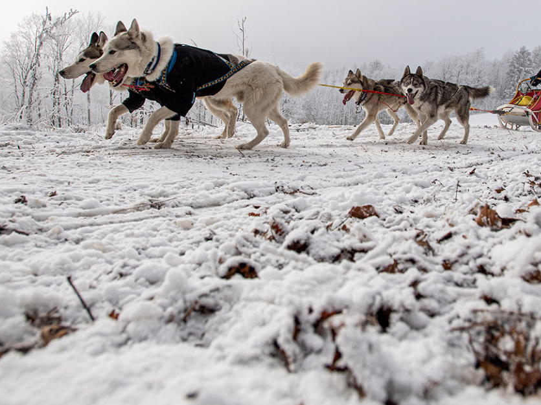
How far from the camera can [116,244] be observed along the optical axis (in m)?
1.44

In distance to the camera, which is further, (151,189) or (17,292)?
(151,189)

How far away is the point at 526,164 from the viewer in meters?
3.02

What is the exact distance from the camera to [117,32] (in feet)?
15.9

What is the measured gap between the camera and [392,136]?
7789 millimetres

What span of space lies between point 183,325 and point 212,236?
0.65m

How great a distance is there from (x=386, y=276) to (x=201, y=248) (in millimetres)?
818

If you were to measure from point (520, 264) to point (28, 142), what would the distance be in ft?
19.4

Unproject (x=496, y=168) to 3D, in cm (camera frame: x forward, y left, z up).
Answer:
(309, -258, 39)

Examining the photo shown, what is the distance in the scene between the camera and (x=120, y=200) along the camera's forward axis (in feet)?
6.98

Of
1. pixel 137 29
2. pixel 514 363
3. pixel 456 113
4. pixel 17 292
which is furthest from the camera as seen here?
pixel 456 113

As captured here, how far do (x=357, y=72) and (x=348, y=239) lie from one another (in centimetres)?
714

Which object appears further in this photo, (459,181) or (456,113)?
(456,113)

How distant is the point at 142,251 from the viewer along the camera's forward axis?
1.38m

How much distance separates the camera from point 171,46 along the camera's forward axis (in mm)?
4631

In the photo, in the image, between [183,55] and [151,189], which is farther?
[183,55]

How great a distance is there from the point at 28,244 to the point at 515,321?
6.34 ft

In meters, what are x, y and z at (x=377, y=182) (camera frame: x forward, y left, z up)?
(2.68, -1.04, 0.20)

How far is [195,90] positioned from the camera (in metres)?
4.76

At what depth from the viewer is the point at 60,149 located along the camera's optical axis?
4256 millimetres

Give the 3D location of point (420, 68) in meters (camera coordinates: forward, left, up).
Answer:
(6.17, -3.37, 3.02)

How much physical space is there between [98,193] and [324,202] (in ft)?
5.62

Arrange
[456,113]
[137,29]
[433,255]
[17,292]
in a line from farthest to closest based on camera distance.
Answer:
[456,113]
[137,29]
[433,255]
[17,292]
